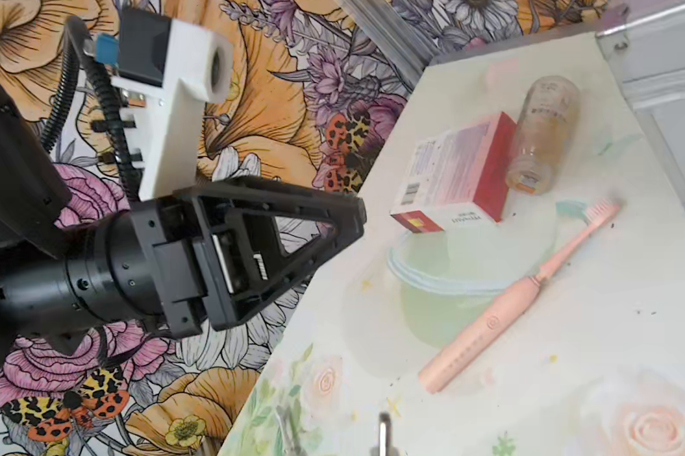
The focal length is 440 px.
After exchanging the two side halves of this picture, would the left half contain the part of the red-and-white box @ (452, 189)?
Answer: yes
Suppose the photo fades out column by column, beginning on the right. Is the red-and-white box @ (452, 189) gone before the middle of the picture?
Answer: yes
